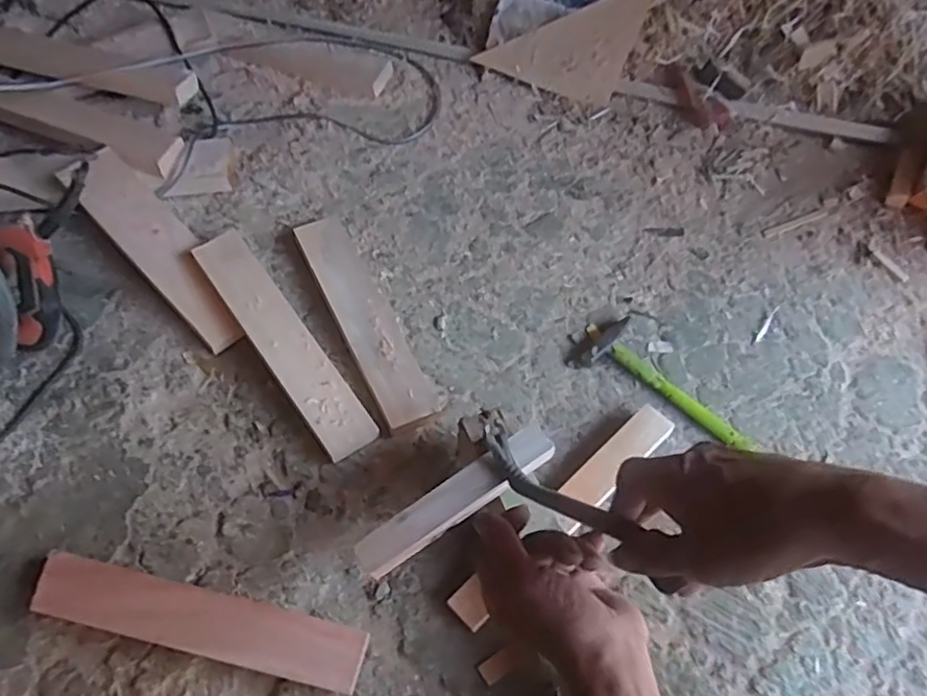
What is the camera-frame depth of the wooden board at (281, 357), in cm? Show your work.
Opposite edges: (213, 238), (359, 449)
Actual size parallel to the image plane ≈ 31.4 cm
Size in the image = √((359 - 213)² + (449 - 238)²) = 257 px
Focal length ≈ 670 px
Depth = focal length · actual size / size in the image = 670 · 31.4 / 257 = 81.9 cm
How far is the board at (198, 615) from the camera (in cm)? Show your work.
Opposite edges: (38, 578), (363, 664)
Actual size parallel to the image plane ≈ 35.4 cm
Size in the image = √((363 - 38)² + (664 - 578)²) = 336 px
Depth = focal length · actual size / size in the image = 670 · 35.4 / 336 = 70.6 cm
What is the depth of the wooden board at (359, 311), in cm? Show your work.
Opposite edges: (318, 220), (419, 421)
Actual size parallel to the image plane ≈ 29.2 cm
Size in the image = √((419 - 318)² + (421 - 220)²) = 225 px
Depth = focal length · actual size / size in the image = 670 · 29.2 / 225 = 87.0 cm
